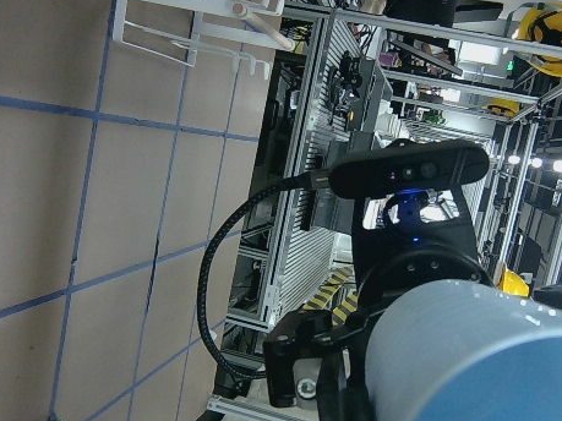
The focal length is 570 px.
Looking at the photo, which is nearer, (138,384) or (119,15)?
(119,15)

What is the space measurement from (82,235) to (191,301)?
1.589 ft

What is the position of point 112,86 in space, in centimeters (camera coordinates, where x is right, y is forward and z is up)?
(-22.5, 78.5, 16.6)

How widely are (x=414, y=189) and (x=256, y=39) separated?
0.696 meters

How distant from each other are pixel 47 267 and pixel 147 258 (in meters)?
0.269

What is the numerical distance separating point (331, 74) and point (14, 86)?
1.635 metres

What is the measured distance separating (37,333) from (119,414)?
13.70 inches

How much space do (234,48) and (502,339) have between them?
1.126 metres

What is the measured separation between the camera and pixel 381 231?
30.0 centimetres

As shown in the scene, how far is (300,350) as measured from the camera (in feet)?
0.734

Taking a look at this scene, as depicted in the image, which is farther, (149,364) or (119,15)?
(149,364)

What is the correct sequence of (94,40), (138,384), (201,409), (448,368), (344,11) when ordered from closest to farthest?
(448,368)
(94,40)
(138,384)
(201,409)
(344,11)

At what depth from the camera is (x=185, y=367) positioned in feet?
4.284

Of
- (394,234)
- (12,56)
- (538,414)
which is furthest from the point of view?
(12,56)

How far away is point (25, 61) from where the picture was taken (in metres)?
0.623

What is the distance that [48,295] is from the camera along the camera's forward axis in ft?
2.476

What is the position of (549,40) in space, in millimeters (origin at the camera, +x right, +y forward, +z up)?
(925, 1901, 587)

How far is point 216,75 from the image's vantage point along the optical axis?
110.0cm

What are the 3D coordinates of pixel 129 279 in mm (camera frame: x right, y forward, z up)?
(-247, 952, -114)

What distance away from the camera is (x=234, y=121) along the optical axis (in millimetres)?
1250

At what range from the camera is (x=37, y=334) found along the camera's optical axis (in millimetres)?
751

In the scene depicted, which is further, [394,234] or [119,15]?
[119,15]

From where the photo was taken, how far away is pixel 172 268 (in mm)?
1106
